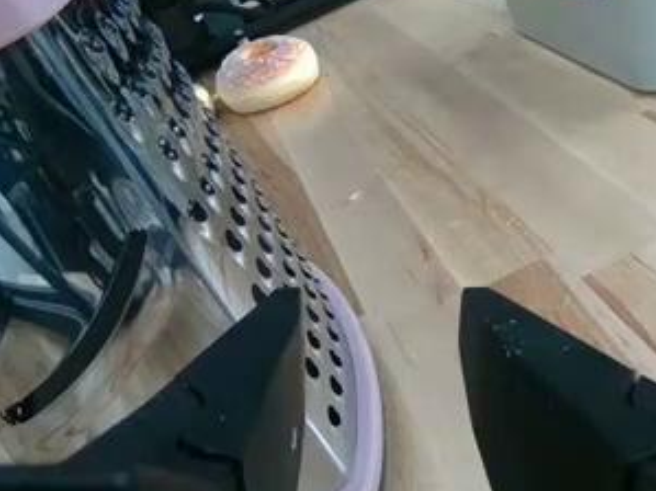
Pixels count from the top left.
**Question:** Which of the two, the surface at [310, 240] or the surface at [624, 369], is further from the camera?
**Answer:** The surface at [310, 240]

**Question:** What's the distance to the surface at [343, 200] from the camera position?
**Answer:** Around 416 millimetres

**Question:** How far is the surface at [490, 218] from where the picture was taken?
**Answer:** Around 356 millimetres

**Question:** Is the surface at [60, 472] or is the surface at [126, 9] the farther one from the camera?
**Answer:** The surface at [126, 9]

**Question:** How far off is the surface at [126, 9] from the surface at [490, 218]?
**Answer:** Around 214 millimetres

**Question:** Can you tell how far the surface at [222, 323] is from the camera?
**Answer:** Around 203 millimetres

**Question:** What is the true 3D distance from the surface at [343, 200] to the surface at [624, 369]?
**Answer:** Around 341 millimetres

